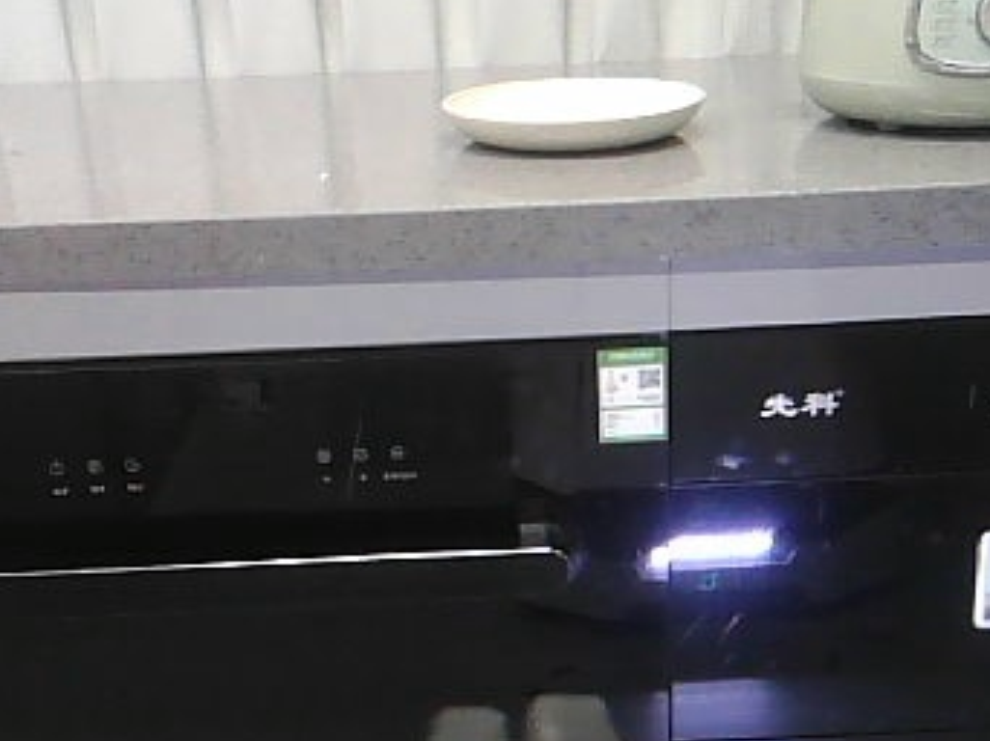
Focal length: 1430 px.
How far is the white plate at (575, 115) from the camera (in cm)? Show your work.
Actual span: about 17.5 cm
Edge pixels: (447, 115), (693, 115)
Apparent span = 693 - 447 = 246 px
Distance = focal length * actual span / apparent span = 1430 * 17.5 / 246 = 101.7 cm
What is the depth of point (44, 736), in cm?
100.2
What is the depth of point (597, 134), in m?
0.986
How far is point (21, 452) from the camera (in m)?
0.931
